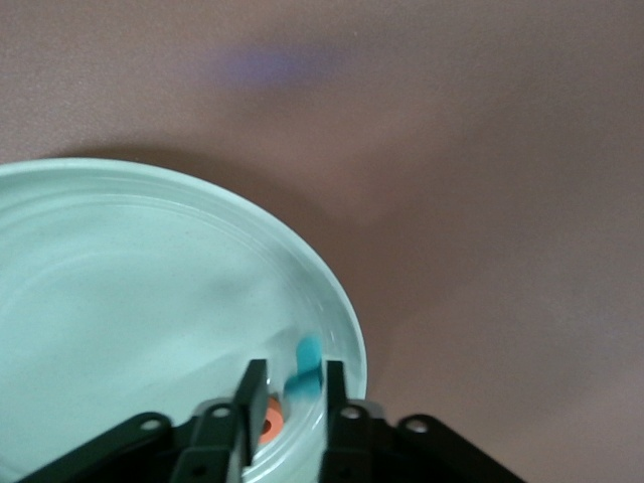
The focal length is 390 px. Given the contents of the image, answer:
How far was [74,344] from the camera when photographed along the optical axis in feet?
0.53

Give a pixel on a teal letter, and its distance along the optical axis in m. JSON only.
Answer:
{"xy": [307, 373], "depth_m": 0.178}

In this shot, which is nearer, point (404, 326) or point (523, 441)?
point (404, 326)

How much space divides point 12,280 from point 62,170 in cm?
5.7

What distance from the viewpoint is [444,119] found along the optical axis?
0.523 feet

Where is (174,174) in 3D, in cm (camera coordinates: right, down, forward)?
(-5.0, -2.3, 12.8)

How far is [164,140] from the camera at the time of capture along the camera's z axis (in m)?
0.14

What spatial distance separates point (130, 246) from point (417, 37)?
0.445 feet

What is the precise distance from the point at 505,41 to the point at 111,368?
21.5cm

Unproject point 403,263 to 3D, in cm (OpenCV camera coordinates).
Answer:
(3.6, 0.9, 18.0)

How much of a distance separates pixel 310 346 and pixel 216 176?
0.08 meters

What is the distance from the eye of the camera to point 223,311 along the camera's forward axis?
16.9 centimetres

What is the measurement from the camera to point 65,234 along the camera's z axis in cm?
14.4

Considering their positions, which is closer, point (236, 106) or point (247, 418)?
point (247, 418)

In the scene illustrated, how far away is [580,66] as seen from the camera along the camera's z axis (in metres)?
0.16

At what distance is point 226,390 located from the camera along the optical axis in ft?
0.61

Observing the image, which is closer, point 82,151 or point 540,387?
point 82,151

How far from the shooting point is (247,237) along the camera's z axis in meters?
0.15
